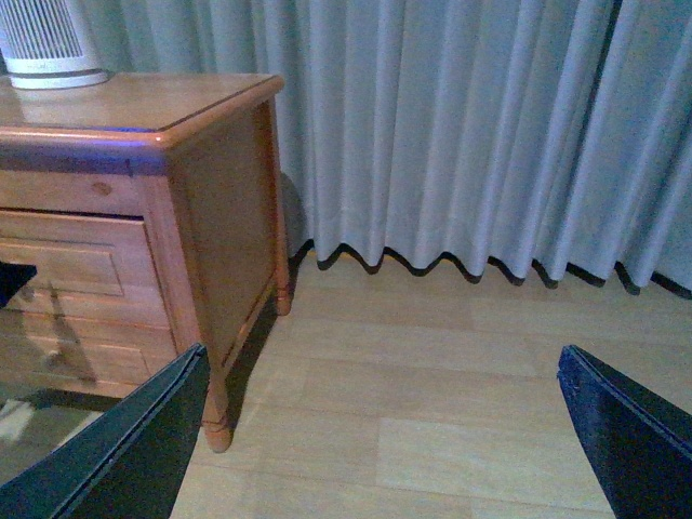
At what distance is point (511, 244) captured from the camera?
3.493 ft

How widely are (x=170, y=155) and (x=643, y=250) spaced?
3.404 ft

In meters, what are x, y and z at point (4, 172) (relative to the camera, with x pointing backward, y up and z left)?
(-0.450, 0.097, 0.360)

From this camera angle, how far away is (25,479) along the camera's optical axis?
0.202ft

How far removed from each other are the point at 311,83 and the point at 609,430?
0.89m

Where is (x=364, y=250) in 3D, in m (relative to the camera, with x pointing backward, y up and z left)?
(-1.108, 0.037, -0.048)

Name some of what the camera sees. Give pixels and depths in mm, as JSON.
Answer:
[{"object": "grey curtain", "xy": [454, 130], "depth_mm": 928}, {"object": "pale wooden floor", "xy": [433, 434], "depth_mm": 709}]

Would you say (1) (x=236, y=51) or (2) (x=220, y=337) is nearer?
(2) (x=220, y=337)

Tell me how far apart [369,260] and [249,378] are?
451 millimetres

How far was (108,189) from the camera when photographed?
43.8cm

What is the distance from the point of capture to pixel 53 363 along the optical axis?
0.60 m

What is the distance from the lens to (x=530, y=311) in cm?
100.0

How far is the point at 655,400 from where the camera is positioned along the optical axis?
7.8 cm

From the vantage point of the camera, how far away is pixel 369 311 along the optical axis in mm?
992

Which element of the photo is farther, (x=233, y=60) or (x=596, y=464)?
(x=233, y=60)

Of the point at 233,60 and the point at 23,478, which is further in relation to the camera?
the point at 233,60

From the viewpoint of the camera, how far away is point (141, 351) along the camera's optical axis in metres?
0.56

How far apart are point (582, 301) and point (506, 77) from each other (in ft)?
1.84
